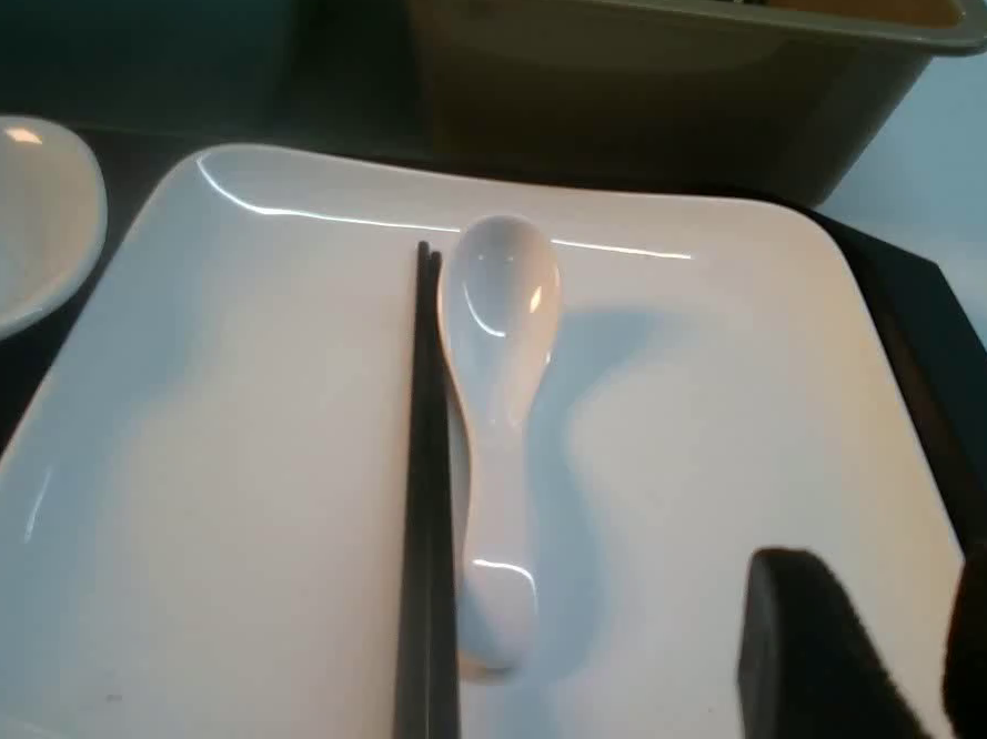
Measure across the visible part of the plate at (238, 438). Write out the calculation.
Physical size: about 24.7 cm
Edge pixels: (12, 441), (918, 441)
Size in pixels = 918 - 12 = 906 px
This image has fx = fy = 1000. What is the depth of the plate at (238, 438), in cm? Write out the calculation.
Depth = focal length * physical size / size in pixels = 1000 * 24.7 / 906 = 27.3 cm
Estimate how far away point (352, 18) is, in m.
0.38
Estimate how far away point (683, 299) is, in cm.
34.8
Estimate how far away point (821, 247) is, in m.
0.34
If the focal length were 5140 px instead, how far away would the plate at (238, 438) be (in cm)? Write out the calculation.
Depth = focal length * physical size / size in pixels = 5140 * 24.7 / 906 = 140.1 cm
